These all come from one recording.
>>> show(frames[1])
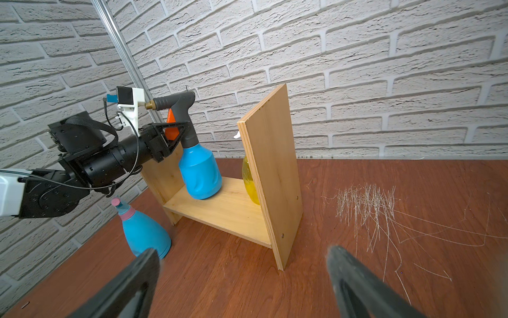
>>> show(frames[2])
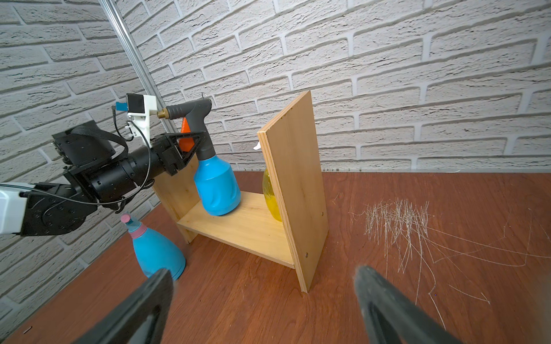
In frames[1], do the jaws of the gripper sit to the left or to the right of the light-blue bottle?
right

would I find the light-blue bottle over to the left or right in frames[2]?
left

